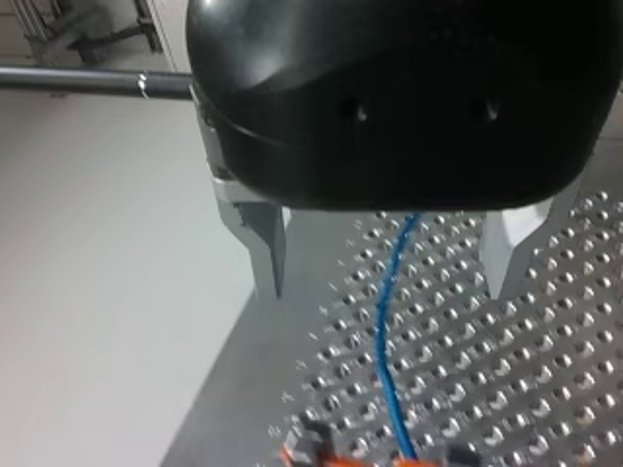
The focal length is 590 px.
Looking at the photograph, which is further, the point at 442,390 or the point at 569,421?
the point at 442,390

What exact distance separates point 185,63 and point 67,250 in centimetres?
79.9

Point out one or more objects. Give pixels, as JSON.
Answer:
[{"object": "blue cable", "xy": [382, 329]}]

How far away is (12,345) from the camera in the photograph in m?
1.295

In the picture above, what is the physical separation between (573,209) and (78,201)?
60.13 inches

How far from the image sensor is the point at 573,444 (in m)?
0.264

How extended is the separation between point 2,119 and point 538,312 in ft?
7.090

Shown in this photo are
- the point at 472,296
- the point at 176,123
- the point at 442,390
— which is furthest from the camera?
the point at 176,123

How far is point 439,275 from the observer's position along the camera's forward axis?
357mm

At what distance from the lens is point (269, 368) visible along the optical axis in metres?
0.322

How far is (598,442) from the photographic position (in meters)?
0.263

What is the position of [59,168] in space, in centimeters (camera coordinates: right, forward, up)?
(-74.8, 181.0, 19.3)

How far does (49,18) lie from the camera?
2143mm

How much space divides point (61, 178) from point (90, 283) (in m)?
0.491

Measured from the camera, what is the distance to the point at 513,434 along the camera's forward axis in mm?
272

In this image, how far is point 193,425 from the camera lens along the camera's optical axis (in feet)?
0.993

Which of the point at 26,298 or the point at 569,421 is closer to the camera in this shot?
the point at 569,421

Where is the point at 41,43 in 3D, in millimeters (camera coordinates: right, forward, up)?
(-899, 2047, 634)
